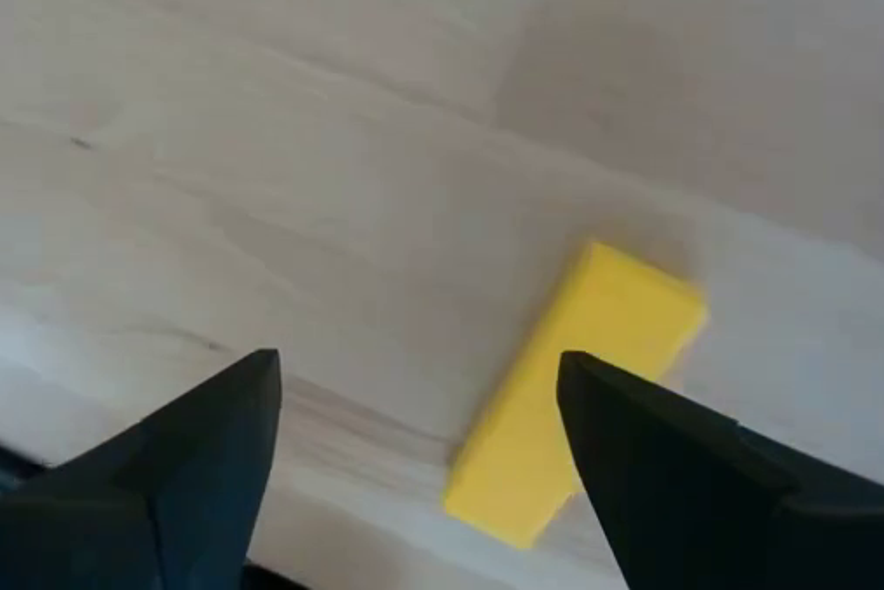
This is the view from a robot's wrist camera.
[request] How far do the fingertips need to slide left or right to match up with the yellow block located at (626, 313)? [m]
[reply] 0.047 m to the right, roughly.
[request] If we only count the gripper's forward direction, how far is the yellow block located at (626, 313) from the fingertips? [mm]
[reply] The yellow block located at (626, 313): 21 mm.
